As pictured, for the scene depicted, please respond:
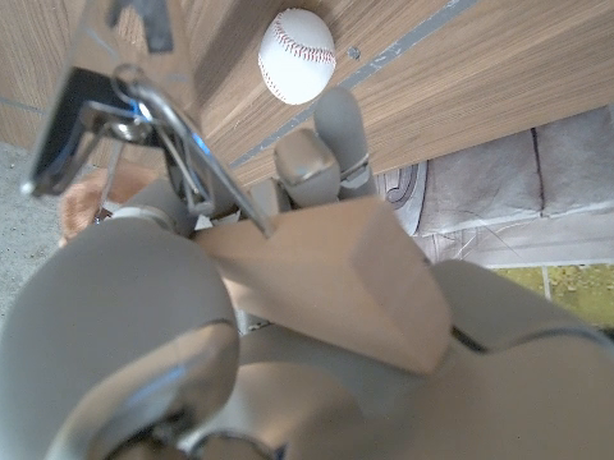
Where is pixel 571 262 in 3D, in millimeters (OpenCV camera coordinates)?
(328, 39, 399)

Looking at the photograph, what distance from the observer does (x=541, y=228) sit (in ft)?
1.408

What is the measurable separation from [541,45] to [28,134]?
0.810 m

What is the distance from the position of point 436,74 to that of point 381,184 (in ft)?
1.037

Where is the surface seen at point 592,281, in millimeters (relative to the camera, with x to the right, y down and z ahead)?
(338, 58, 383)

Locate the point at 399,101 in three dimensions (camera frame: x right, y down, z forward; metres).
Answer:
(0.120, -0.157, 0.400)

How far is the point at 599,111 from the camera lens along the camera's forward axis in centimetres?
40.8

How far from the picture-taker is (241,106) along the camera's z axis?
1.366ft

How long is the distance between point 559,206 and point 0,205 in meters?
0.993

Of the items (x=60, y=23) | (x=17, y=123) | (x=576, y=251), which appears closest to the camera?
(x=60, y=23)

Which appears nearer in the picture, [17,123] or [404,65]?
[404,65]

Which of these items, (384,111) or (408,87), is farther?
(384,111)

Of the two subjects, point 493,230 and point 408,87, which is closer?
point 408,87

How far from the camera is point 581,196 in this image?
1.327 ft

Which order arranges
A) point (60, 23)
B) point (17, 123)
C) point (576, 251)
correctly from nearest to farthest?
point (60, 23) < point (576, 251) < point (17, 123)

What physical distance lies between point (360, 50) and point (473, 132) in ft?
0.814

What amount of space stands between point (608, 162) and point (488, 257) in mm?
164

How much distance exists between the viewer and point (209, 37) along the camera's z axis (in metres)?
0.299

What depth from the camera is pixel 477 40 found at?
305 millimetres

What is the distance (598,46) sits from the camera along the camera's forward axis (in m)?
0.314

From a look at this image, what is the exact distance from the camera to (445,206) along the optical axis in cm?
54.2

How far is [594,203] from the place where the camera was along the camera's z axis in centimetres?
39.5

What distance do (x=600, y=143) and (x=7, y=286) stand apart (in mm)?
1029
